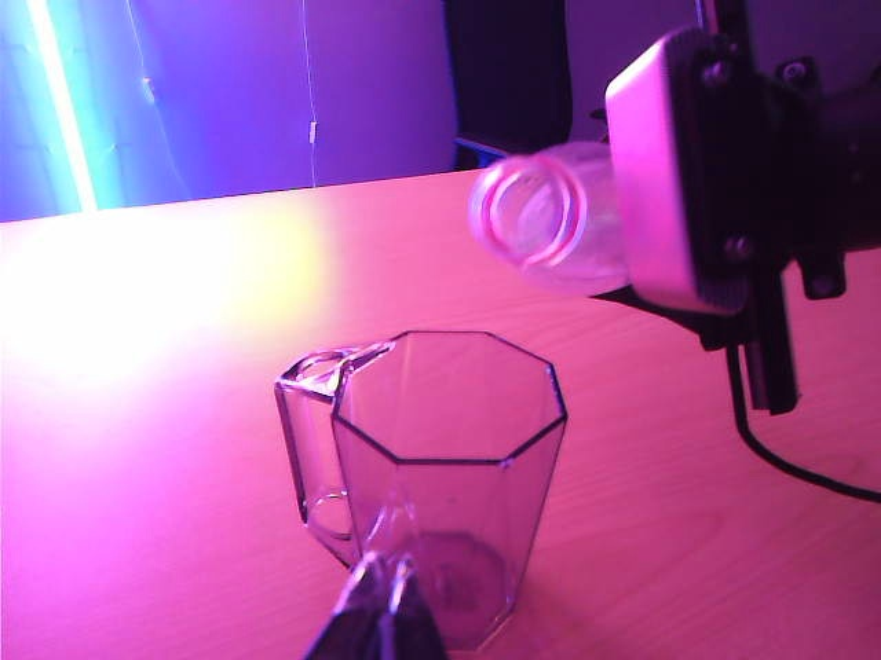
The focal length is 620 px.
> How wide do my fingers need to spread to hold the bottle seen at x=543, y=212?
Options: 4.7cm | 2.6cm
4.7cm
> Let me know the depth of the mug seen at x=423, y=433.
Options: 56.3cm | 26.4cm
26.4cm
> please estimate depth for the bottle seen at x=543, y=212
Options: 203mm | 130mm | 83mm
203mm
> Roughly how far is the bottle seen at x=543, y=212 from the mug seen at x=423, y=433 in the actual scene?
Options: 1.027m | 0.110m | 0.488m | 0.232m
0.110m
